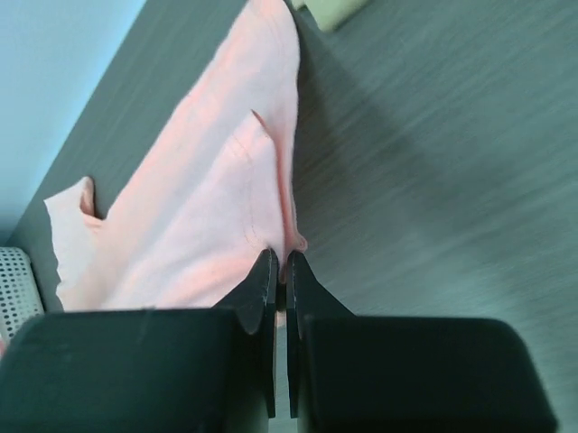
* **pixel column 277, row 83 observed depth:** 12.6 inches
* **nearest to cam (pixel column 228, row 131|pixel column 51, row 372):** Pixel column 51, row 372
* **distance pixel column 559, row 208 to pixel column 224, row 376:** 9.6 inches
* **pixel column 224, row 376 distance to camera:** 1.5 inches
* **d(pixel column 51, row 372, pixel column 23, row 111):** 24.8 inches
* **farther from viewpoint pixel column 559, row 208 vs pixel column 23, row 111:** Pixel column 23, row 111
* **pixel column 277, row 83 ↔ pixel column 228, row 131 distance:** 2.9 inches
